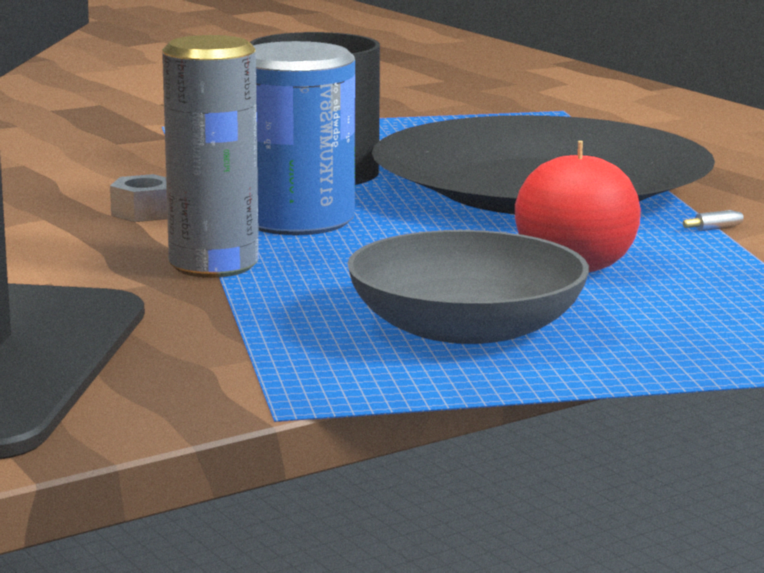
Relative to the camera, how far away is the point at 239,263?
42.04 inches

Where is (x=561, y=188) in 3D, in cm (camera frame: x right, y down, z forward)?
(10.2, -5.6, 104.9)

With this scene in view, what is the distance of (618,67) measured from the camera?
4259 mm

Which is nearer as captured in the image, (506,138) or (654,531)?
(506,138)

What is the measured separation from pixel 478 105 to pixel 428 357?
59.4 centimetres

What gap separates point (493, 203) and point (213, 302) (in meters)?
0.230

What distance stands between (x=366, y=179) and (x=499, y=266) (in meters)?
0.259

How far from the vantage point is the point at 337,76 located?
3.696ft

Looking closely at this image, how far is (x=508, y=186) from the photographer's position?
1250 millimetres

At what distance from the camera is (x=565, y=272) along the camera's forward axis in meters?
1.004

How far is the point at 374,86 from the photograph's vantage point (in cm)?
126.1

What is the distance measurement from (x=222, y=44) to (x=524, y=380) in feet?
0.900

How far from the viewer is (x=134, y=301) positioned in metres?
1.000

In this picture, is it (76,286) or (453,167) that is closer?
(76,286)

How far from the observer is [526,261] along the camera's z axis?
1.028 meters

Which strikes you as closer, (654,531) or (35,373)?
(35,373)

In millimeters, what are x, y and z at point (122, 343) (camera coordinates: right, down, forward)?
(-135, 30, 959)
